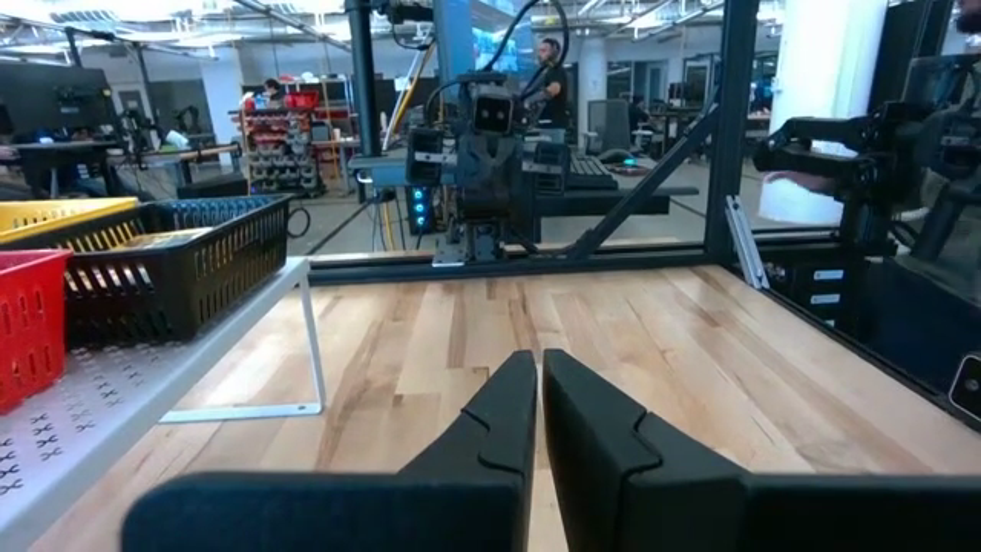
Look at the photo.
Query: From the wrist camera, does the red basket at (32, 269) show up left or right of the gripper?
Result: left
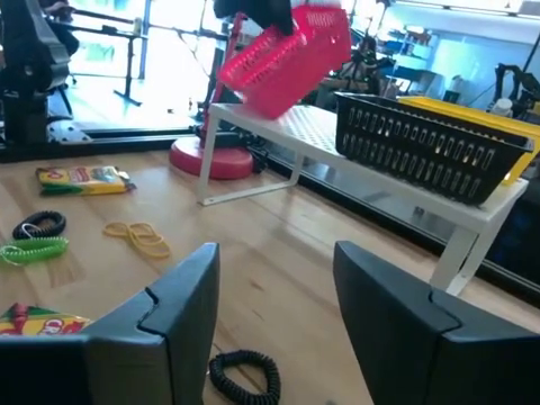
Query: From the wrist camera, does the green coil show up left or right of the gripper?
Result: left
